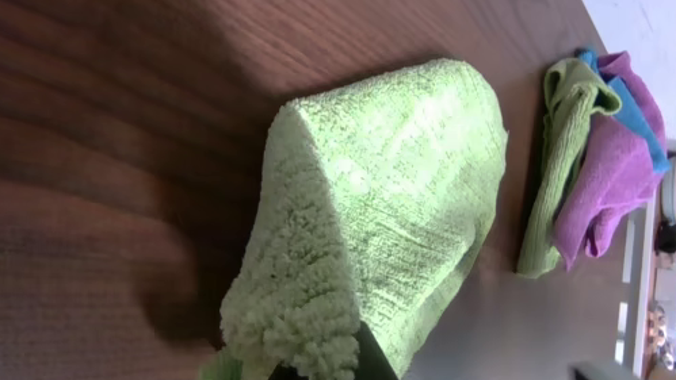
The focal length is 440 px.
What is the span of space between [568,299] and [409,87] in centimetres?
47.1

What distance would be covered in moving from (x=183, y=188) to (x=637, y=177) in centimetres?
46.1

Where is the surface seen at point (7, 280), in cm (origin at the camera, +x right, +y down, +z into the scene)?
(-9.5, 2.6, 12.3)

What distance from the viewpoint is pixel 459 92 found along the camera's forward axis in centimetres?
28.5

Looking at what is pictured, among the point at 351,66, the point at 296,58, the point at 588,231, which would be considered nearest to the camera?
the point at 296,58

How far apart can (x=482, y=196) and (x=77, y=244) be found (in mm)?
270

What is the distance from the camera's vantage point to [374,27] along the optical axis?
0.24m

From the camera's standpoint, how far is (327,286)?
9.2 centimetres

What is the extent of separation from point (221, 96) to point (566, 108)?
14.30 inches

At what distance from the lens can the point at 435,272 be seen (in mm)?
282

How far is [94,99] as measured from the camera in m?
0.14

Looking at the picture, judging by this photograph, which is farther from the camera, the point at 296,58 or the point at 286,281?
the point at 296,58

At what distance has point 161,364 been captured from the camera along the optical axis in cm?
16.1

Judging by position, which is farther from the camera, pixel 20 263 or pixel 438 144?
pixel 438 144

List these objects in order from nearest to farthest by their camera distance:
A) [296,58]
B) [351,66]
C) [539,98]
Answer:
1. [296,58]
2. [351,66]
3. [539,98]

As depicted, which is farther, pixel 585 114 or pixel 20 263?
pixel 585 114

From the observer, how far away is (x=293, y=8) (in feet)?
0.64

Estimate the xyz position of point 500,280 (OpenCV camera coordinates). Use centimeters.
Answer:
(14.9, 8.3, 40.4)

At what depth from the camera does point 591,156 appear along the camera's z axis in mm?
417

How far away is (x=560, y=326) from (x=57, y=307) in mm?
583

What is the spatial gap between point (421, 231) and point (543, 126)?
0.27 meters

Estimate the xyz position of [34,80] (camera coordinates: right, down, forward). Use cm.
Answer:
(-8.8, -3.2, 12.5)

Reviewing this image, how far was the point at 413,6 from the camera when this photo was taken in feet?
0.88
